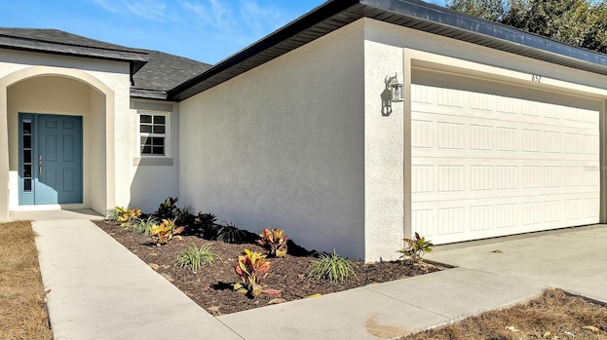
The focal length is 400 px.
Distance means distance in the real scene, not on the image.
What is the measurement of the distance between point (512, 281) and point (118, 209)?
7.91m

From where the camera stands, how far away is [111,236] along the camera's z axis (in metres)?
7.27

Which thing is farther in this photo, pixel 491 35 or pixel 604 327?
pixel 491 35

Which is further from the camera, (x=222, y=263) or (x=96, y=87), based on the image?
(x=96, y=87)

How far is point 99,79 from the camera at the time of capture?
9.41 m

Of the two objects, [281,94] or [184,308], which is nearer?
[184,308]

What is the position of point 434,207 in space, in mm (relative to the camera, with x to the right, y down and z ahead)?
(2030, 590, 6178)

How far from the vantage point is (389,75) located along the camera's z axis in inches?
209

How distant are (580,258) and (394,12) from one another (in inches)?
167

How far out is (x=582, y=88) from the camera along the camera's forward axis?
7921 millimetres

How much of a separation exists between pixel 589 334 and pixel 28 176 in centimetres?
1192

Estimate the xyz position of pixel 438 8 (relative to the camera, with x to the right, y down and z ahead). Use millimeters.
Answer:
(1832, -2189, 5363)

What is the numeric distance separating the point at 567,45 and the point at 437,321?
6.18m

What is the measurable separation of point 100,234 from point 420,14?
21.7ft

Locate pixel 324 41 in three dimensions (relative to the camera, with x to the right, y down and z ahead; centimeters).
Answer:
(31, -186, 572)

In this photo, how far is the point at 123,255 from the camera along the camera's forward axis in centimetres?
574

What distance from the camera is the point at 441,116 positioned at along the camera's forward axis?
6257mm

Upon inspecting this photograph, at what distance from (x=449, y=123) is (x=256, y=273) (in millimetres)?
4058

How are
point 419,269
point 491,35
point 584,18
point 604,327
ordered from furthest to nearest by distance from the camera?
point 584,18, point 491,35, point 419,269, point 604,327

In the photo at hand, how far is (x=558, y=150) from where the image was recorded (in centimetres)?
804

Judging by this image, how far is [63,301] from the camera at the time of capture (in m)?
3.77

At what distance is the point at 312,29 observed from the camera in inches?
216

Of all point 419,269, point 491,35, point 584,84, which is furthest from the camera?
point 584,84
